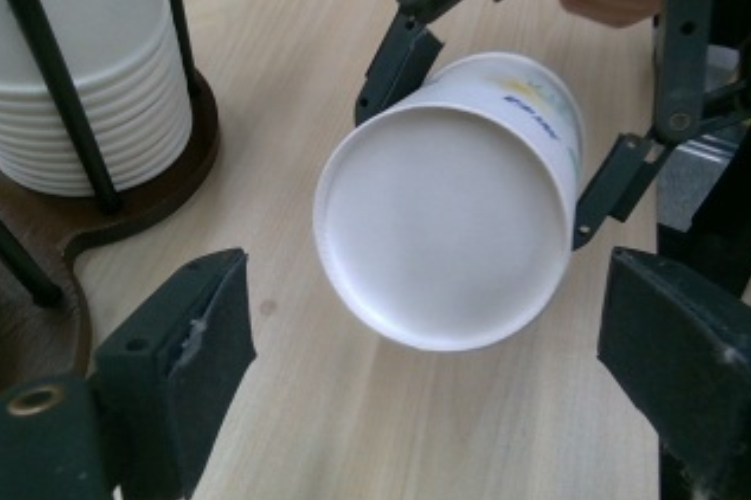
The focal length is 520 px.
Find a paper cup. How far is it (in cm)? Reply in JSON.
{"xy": [448, 188], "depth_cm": 10.3}
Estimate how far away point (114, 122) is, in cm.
16.2
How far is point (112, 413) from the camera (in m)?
0.07
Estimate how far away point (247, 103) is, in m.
0.24
